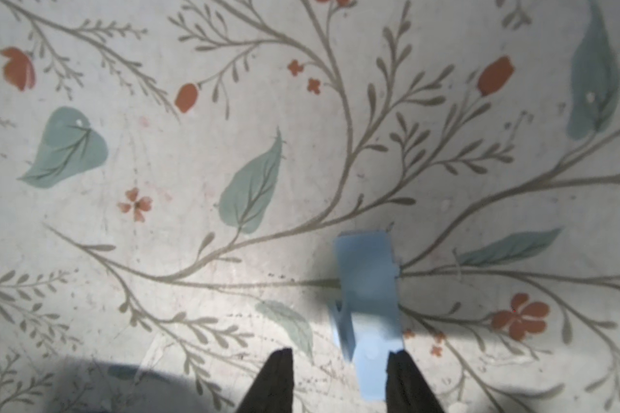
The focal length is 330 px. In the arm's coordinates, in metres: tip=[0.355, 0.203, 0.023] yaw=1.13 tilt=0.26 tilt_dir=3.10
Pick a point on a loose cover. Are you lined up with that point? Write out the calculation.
Loose cover: pixel (367, 280)
Spot straight below the gripper: (349, 330)
Gap right in the picture ≈ 0.006 m
Gap up in the picture ≈ 0.018 m
Picture right, in the arm's axes = (cos(yaw), sin(yaw)) = (cos(1.13), sin(1.13)) = (0.427, 0.904)
Picture up, in the arm's axes = (-sin(yaw), cos(yaw)) = (-0.904, 0.427)
Move = gap right · picture right + gap up · picture up = 0.006 · (0.427, 0.904) + 0.018 · (-0.904, 0.427) = (-0.014, 0.013) m
Goal = tip + move = (0.355, 0.203) + (-0.014, 0.013) = (0.341, 0.216) m
Length of the move = √((-0.014)² + 0.013²) = 0.019 m
Lined up (within 0.02 m)? 0.019 < 0.02, so yes
